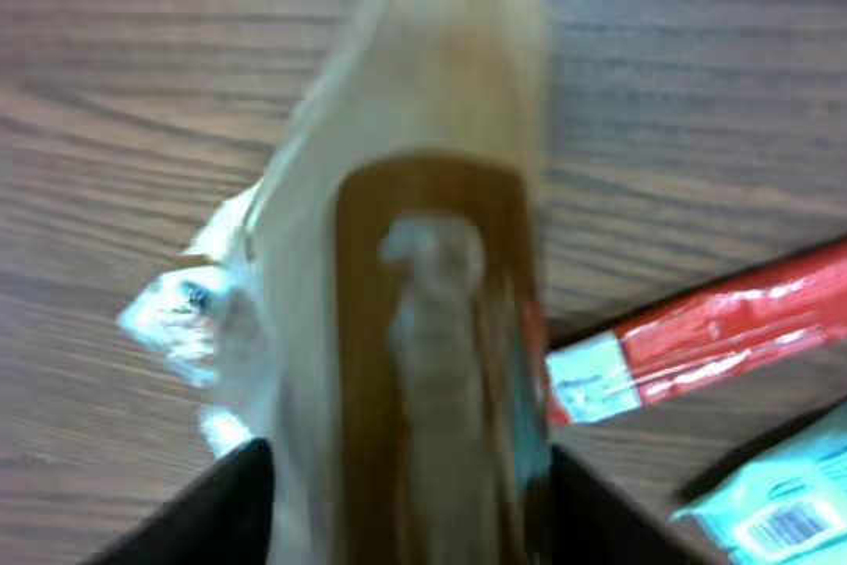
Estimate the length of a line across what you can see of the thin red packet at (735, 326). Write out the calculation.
True size: about 2.9 cm
Edges: (721, 283), (749, 368)
Size in pixels = sqrt((749 - 721)^2 + (368 - 283)^2) = 89 px
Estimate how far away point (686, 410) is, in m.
0.178
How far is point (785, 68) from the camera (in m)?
0.140
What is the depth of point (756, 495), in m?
0.172
